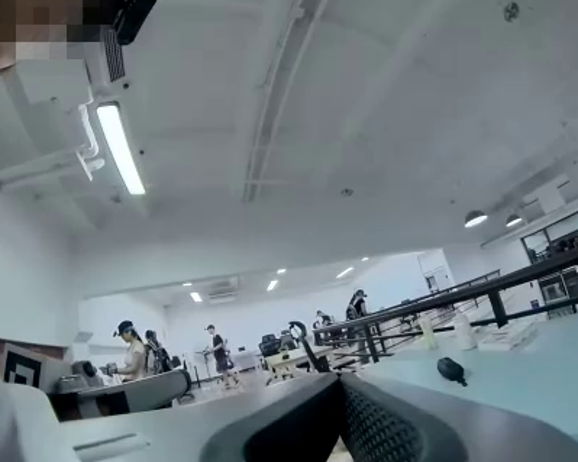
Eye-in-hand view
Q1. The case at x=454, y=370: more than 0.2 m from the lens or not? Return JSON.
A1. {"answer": true}

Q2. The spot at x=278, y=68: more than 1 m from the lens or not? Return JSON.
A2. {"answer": true}

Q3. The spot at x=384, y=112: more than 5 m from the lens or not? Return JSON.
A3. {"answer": false}

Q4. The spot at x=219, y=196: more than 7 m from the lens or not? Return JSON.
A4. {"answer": false}

